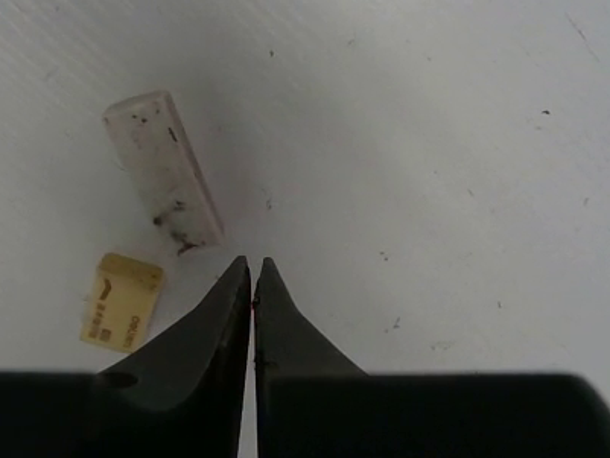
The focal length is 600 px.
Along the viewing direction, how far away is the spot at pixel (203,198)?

192 millimetres

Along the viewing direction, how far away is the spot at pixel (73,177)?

197 millimetres

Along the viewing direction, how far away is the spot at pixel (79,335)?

213 millimetres

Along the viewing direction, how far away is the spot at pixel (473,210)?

211 millimetres

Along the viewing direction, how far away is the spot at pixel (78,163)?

194 millimetres

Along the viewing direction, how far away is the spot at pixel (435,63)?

185 millimetres

